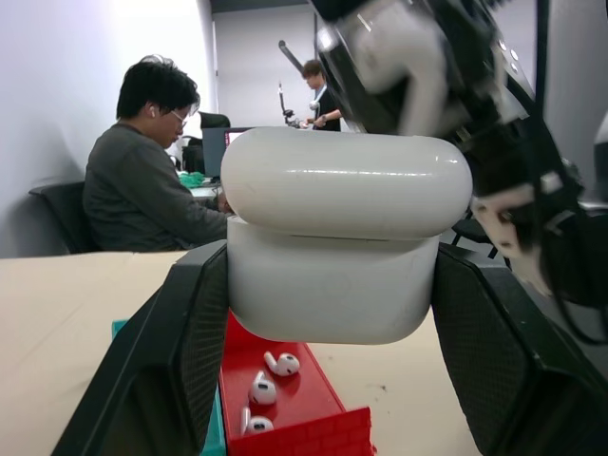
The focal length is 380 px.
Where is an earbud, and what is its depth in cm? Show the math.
Location: (286, 366)
Opposite edges: (266, 363), (299, 366)
Size in pixels = √((299 - 266)² + (366 - 363)²) = 33 px
Physical size ≈ 2.7 cm
Distance from the camera = focal length × physical size / size in pixels = 380 × 2.7 / 33 = 31.1 cm
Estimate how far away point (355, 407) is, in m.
0.269
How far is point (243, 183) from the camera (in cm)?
7.9
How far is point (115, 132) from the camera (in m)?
0.988
